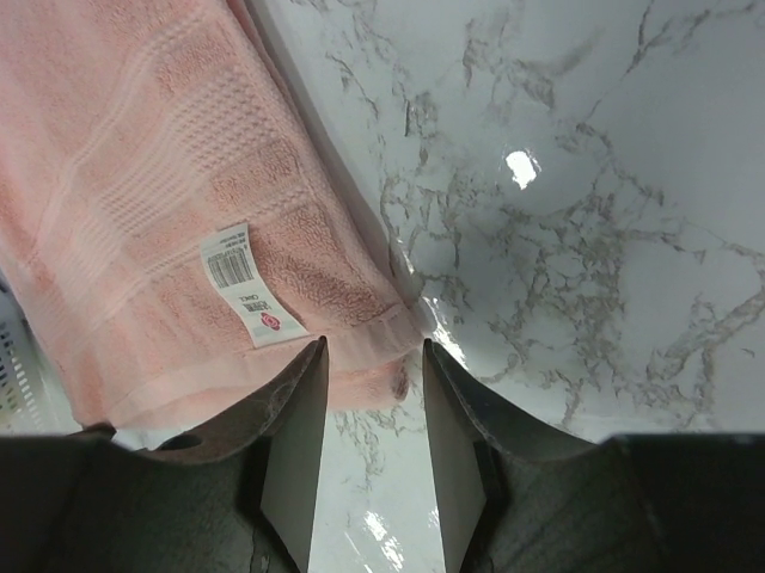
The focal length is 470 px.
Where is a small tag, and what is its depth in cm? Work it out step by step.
Position in the image: (252, 299)
Endpoints: (217, 233), (279, 342)
Size in the image = sqrt((279 - 217)^2 + (342 - 233)^2) = 125 px
Physical size ≈ 4.8 cm
Distance = focal length * physical size / size in the image = 470 * 4.8 / 125 = 18.0 cm
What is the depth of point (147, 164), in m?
0.19
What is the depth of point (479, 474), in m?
0.07
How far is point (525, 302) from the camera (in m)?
0.14
